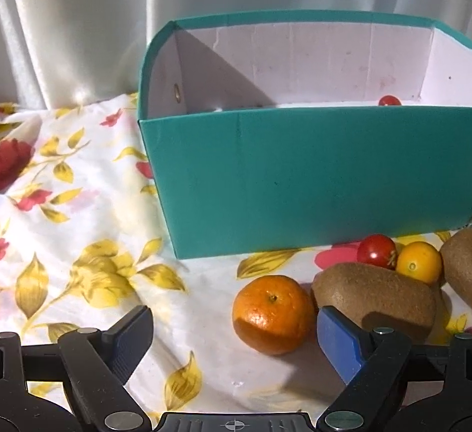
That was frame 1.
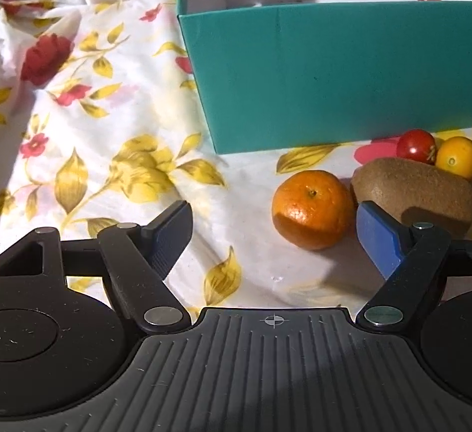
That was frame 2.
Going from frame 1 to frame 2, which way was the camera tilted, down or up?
Down.

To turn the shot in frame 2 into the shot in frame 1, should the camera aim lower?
No.

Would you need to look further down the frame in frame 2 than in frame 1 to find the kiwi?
No.

